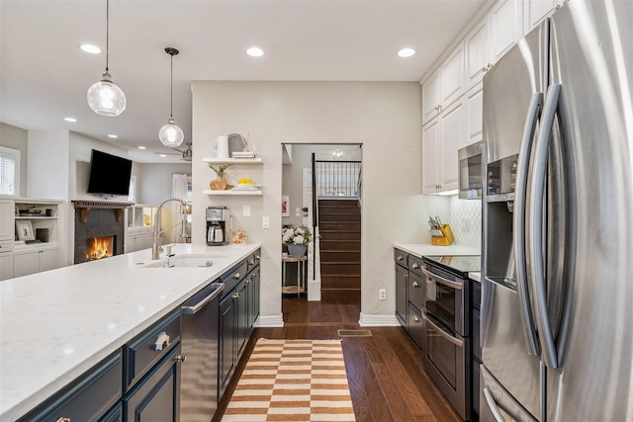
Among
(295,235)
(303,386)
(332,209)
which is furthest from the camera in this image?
(332,209)

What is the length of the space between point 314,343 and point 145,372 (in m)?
2.27

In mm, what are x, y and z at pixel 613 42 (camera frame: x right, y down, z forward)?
(648, -366, 713)

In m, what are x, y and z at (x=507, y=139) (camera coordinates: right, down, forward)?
(0.67, -0.25, 1.14)

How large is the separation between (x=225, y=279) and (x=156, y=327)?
0.93 metres

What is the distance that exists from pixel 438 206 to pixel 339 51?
1983mm

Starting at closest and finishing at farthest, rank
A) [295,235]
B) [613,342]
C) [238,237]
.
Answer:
[613,342] < [238,237] < [295,235]

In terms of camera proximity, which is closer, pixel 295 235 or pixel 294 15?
pixel 294 15

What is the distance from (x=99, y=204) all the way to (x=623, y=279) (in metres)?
7.90

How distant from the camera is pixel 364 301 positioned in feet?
12.3

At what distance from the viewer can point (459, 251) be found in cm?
302

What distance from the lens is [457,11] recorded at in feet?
8.07

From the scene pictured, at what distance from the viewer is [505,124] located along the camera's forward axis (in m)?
1.15

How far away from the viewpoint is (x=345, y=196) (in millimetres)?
8594

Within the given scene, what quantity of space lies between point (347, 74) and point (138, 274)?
287 cm

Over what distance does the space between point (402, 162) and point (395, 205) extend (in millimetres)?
499

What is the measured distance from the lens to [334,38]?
281cm

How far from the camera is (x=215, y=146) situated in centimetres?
365

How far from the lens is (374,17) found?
8.27 ft

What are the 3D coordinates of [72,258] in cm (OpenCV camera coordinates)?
(-454, 88, 610)

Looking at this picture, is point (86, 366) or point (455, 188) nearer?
point (86, 366)

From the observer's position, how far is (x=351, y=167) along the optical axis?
31.1ft

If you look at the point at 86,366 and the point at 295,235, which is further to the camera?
the point at 295,235
